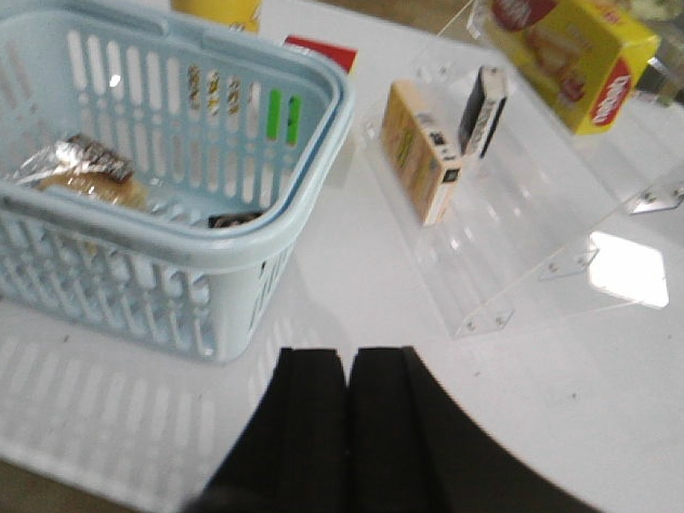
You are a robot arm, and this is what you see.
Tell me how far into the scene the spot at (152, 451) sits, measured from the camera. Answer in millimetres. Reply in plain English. Looking through the camera, the spot at (152, 451) is about 401 millimetres away.
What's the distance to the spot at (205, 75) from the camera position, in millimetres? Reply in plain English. Along the camera's viewing axis, the spot at (205, 75) is 459 millimetres out.
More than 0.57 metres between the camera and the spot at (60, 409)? No
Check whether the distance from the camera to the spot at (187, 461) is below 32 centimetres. No
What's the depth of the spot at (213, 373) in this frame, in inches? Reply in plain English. The spot at (213, 373) lies at roughly 17.6 inches from the camera.
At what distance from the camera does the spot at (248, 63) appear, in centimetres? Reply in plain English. Seen from the camera, the spot at (248, 63) lies at a depth of 44.6 centimetres.
